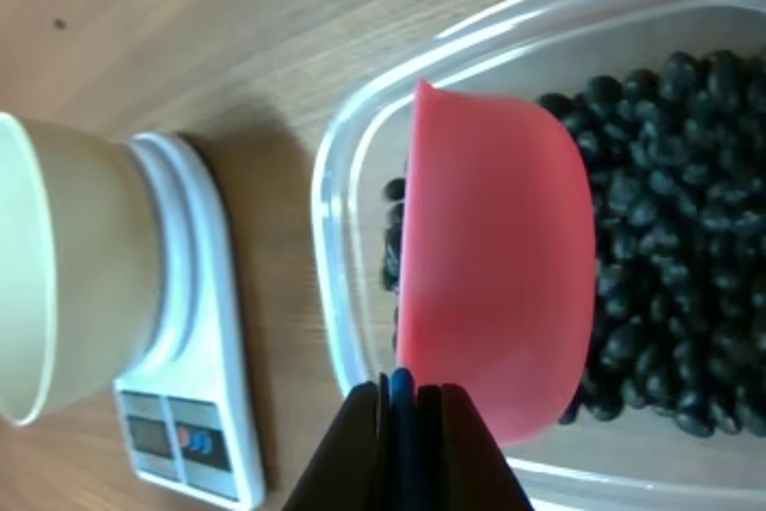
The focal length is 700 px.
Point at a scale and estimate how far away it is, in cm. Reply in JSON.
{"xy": [182, 390], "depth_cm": 40.2}
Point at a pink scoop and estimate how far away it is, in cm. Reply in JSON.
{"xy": [498, 252], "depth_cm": 12.3}
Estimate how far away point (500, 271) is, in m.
0.122
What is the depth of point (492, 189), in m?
0.125
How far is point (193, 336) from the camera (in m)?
0.387
